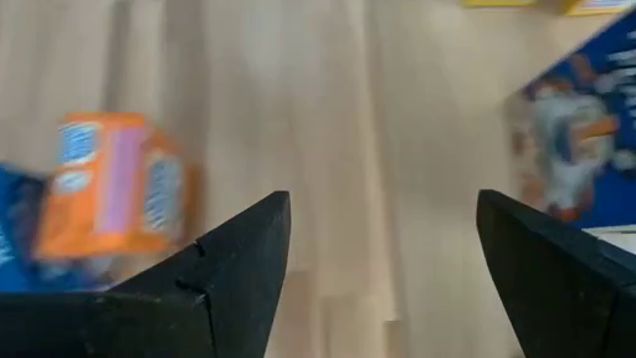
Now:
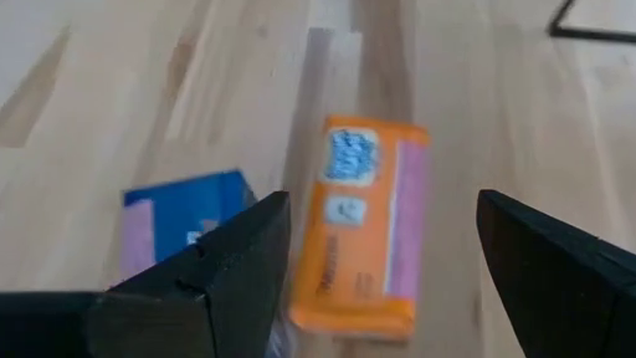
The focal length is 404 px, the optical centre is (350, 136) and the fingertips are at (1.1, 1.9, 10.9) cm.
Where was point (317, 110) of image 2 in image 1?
[125, 83]
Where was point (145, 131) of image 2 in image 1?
out of view
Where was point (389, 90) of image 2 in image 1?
[190, 57]
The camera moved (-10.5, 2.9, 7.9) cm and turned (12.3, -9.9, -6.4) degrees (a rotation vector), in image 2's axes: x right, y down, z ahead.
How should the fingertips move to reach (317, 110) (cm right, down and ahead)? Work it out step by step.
Match in image 1: (125, 83)
Lens distortion: small
With the camera's turn undone = (125, 83) rotated by (-12.3, 9.9, 6.4) degrees = (213, 152)
Disparity in x = 213 - 317 = -104 px
Pixels from centre = 213 - 350 = -137 px
Depth = (focal length * move right - pixels from centre * move ahead) / disparity = (404 * (-10.5) - (-137) * 7.9) / (-104) = (-4242 - (-1082.3)) / (-104) = -3159.7 / (-104) = 30.4 cm
Right of the camera = (x - centre x) * depth / focal length = (317 - 350) * 30.4 / 404 = -2.5 cm
Down from the camera = (y - centre y) * depth / focal length = (110 - 136) * 30.4 / 404 = -2.0 cm
Offset = (right, down, depth) - fingertips = (-2.5, -2.0, 30.4) - (1.1, 1.9, 10.9) = (-3.6, -3.9, 19.5) cm
Between the fingers? no
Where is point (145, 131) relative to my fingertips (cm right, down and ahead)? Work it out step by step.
Match in image 1: out of view, so can't triangulate
Estimated depth: about 28.6 cm
Right of the camera = (x - centre x) * depth / focal length = (145 - 350) * 28.6 / 404 = -14.5 cm
Down from the camera = (y - centre y) * depth / focal length = (131 - 136) * 28.6 / 404 = -0.4 cm
Offset = (right, down, depth) - fingertips = (-14.5, -0.4, 28.6) - (1.1, 1.9, 10.9) = (-15.6, -2.3, 17.7) cm
Between the fingers? no
